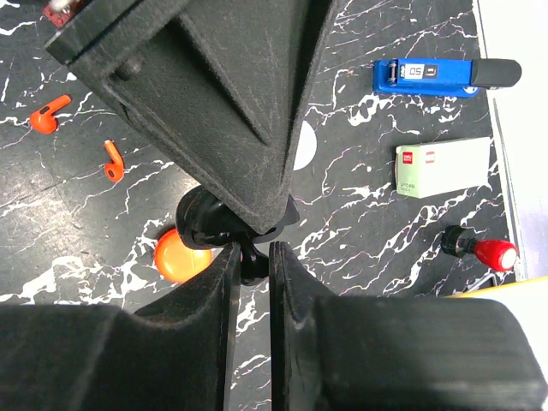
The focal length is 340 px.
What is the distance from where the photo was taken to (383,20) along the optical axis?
13.46 inches

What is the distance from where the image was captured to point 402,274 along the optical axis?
0.422m

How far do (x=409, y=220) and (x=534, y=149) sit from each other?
205 mm

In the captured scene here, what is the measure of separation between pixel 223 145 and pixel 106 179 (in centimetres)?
21.3

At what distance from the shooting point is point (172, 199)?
29.8cm

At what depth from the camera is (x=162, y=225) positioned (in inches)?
11.77

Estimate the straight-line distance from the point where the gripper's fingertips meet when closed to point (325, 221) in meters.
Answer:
0.223

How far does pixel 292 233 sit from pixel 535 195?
1.228ft

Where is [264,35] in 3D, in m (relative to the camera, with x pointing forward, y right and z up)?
(0.088, -0.003, 0.046)

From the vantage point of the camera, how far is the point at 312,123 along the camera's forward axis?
334 millimetres

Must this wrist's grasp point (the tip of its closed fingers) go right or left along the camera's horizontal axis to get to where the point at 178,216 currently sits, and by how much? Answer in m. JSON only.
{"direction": "left", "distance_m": 0.034}

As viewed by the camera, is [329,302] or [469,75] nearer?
[329,302]

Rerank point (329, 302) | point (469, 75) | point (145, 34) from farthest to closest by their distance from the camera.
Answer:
point (469, 75) → point (145, 34) → point (329, 302)

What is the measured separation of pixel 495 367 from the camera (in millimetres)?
30

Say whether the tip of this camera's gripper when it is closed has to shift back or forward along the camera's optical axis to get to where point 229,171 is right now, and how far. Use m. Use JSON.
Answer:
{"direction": "back", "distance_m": 0.044}

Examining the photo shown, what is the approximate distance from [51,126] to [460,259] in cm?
48.8

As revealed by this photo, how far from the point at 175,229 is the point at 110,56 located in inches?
9.43

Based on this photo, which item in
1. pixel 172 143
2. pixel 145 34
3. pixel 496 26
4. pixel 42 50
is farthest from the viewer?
pixel 496 26

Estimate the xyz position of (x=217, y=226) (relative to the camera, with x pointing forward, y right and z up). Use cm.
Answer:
(13.2, -2.2, -0.7)

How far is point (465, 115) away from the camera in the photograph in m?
0.411

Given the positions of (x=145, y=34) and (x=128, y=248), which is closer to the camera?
(x=145, y=34)

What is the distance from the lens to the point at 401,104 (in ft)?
1.218

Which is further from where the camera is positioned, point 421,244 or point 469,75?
point 421,244

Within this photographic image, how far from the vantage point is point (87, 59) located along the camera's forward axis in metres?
0.064

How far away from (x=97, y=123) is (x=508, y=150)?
50.0cm

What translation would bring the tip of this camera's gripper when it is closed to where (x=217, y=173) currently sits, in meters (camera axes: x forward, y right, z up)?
(-0.046, -0.010, 0.028)

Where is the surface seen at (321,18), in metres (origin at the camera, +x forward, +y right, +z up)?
(0.088, 0.012, 0.050)
